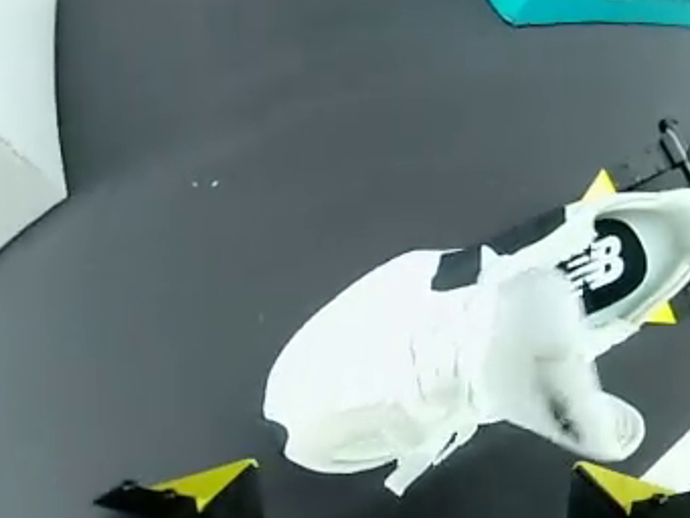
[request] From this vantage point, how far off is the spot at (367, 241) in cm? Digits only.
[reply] 28.1
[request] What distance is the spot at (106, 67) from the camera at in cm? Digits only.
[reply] 30.9
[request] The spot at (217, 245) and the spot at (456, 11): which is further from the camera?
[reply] spot at (456, 11)
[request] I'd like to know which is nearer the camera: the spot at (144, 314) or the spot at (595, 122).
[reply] spot at (144, 314)
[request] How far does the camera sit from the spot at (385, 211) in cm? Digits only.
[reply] 28.7
